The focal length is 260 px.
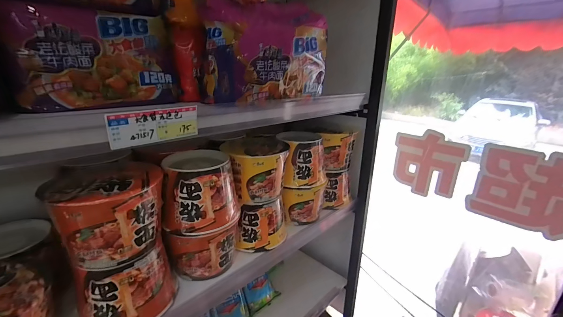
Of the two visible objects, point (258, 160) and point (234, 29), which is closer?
point (234, 29)

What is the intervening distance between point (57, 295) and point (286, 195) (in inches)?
17.13

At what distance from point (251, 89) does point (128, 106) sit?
207 mm

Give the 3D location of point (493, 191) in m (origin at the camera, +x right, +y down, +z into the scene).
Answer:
(0.592, 0.093, 0.720)

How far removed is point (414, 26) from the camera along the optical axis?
2033 millimetres

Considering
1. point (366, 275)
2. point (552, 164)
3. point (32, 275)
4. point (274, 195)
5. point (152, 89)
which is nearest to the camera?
point (32, 275)

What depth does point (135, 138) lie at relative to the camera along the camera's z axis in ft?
0.990

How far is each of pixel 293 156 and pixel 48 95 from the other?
424 millimetres

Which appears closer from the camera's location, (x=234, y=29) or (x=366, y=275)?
(x=234, y=29)

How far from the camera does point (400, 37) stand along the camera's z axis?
81.26 inches

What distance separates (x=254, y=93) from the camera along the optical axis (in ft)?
1.412

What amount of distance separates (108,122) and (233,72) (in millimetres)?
196

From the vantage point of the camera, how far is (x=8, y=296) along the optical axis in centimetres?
30.4

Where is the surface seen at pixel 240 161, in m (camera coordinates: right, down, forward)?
(-0.078, 0.005, 0.490)

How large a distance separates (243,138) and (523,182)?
731 millimetres

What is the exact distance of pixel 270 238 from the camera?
1.853ft

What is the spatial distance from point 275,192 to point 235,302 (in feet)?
1.239

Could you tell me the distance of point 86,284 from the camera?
1.150 ft

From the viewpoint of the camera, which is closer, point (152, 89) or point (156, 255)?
point (156, 255)

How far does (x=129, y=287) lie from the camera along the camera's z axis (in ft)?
1.195

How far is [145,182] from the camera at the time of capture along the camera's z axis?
1.175 feet

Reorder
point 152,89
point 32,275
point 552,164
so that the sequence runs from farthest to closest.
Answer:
point 552,164 → point 152,89 → point 32,275

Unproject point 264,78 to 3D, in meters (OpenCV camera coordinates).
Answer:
(-0.028, -0.134, 0.431)
